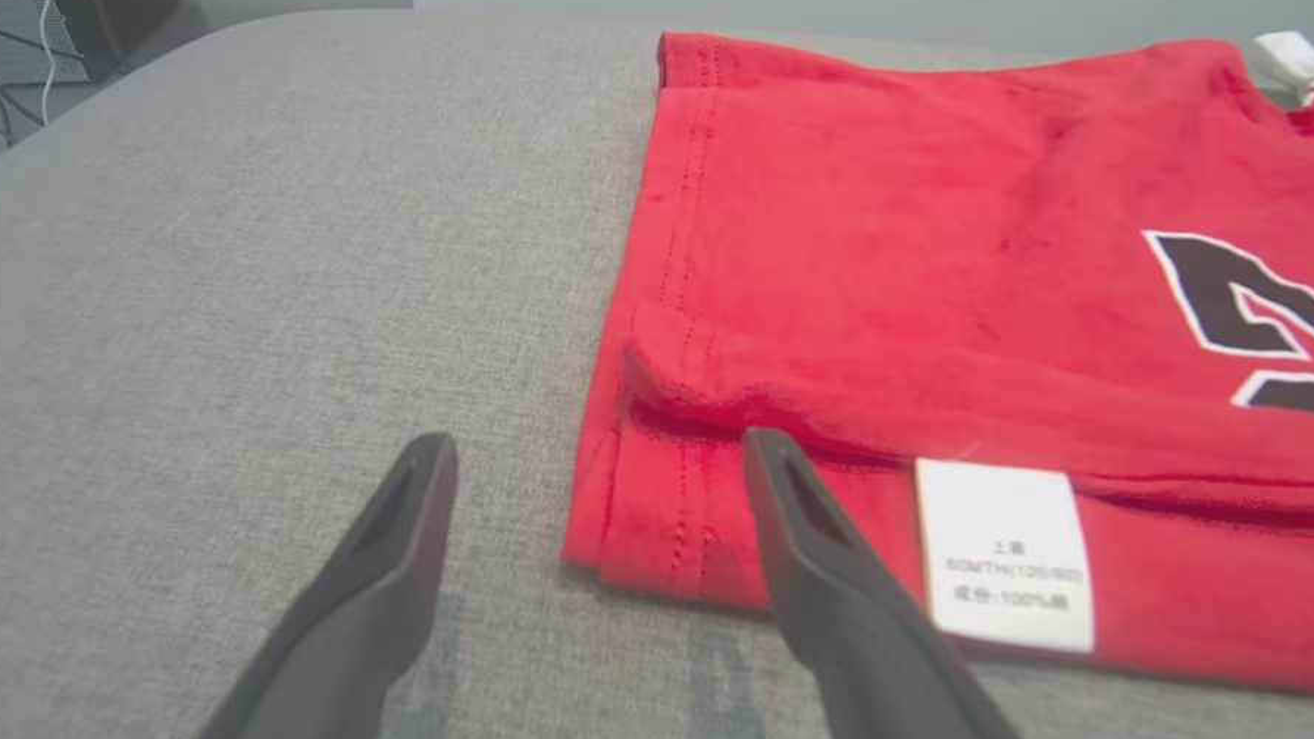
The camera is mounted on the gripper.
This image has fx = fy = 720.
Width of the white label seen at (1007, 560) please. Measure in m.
0.028 meters
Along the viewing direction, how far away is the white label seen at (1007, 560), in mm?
122 millimeters
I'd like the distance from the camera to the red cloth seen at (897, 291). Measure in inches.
7.1 inches
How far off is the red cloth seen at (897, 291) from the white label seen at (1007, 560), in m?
0.079 meters
